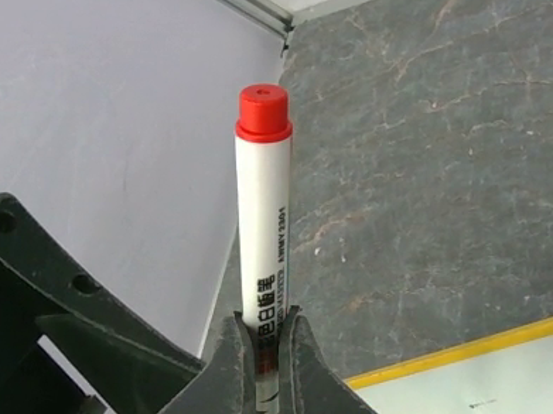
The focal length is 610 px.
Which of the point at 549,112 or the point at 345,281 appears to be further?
the point at 345,281

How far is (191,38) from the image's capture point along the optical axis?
2.915ft

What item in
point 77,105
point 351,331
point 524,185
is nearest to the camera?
point 524,185

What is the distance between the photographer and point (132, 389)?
205 millimetres

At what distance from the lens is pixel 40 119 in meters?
0.78

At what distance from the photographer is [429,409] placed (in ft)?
0.97

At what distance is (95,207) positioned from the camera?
824 millimetres

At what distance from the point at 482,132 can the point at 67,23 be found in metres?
0.53

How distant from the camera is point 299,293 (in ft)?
2.32

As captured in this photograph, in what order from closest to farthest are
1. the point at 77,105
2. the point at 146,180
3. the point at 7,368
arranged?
the point at 7,368 < the point at 77,105 < the point at 146,180

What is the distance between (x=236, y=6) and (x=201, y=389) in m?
0.88

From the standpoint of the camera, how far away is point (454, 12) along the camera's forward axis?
649mm

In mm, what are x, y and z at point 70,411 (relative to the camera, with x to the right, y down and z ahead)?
(-77, 77, 223)

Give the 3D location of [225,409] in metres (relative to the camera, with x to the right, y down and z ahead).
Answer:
(-0.007, 0.029, 0.084)

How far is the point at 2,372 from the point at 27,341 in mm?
13

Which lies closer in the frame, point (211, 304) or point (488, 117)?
point (488, 117)

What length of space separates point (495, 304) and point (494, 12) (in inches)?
11.37

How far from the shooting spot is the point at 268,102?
4.13 inches

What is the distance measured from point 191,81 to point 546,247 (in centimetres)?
57.0

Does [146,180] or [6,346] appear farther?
[146,180]

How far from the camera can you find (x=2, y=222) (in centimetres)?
20.2

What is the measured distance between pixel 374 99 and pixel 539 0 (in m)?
0.20

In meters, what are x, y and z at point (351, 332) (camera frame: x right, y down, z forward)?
(0.077, 0.130, 0.621)
